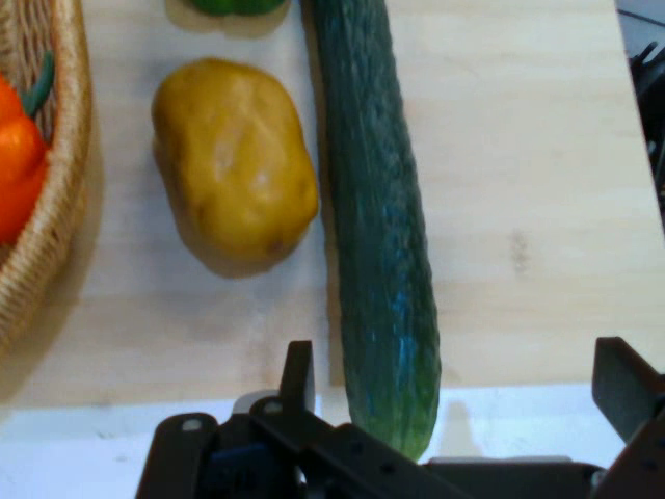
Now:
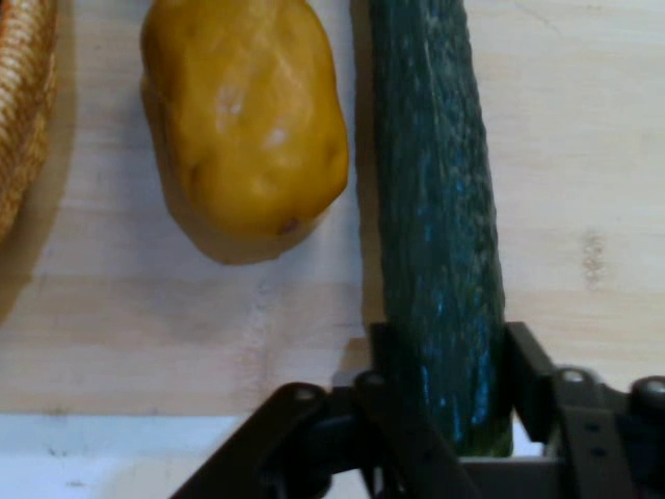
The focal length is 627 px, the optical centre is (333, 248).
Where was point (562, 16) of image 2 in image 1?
[482, 62]
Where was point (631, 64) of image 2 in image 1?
[539, 97]
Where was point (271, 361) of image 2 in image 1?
[269, 351]
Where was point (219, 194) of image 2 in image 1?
[220, 226]
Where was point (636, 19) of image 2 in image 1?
[542, 60]
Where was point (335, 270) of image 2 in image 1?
[314, 277]
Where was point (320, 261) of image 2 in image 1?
[302, 271]
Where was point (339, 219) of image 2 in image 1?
[315, 237]
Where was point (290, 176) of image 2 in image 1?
[272, 208]
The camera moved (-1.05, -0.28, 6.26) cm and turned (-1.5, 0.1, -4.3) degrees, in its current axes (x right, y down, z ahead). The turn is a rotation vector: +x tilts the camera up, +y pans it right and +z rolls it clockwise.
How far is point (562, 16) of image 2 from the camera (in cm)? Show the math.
Match in image 1: (482, 62)
Lens distortion: small
Corrected for the turn = (482, 62) rotated by (1.5, -0.1, 4.3) degrees = (496, 56)
Parallax in x = 496 - 562 = -66 px
Pixels from centre = 496 - 333 = 163 px
Depth = (focal length * move right - pixels from centre * move ahead) / parallax = (627 * (-1.05) - 163 * 6.26) / (-66) = (-658.35 - 1020.38) / (-66) = -1678.73 / (-66) = 25.4 cm
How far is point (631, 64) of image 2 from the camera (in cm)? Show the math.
Match in image 1: (539, 97)
Lens distortion: small
Corrected for the turn = (539, 97) rotated by (1.5, -0.1, 4.3) degrees = (551, 96)
Parallax in x = 551 - 631 = -80 px
Pixels from centre = 551 - 333 = 218 px
Depth = (focal length * move right - pixels from centre * move ahead) / parallax = (627 * (-1.05) - 218 * 6.26) / (-80) = (-658.35 - 1364.68) / (-80) = -2023.03 / (-80) = 25.3 cm
